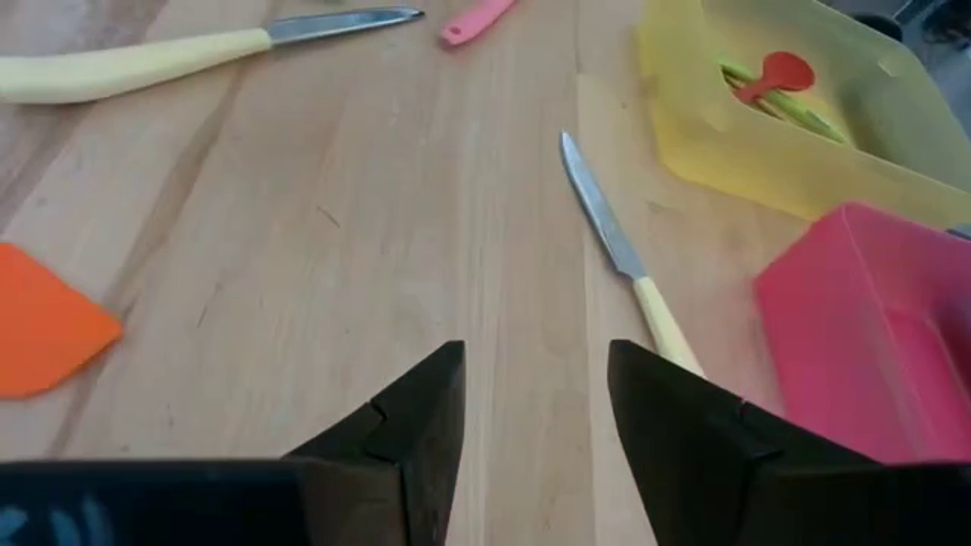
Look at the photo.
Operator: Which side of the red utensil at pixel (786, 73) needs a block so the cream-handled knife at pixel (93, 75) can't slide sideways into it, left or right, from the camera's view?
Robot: Left
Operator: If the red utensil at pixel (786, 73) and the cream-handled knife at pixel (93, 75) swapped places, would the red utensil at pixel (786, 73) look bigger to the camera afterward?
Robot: Yes
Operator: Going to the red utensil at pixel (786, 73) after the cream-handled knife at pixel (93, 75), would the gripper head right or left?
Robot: Right
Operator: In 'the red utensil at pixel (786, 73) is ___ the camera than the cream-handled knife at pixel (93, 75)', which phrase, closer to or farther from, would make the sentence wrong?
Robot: Closer to
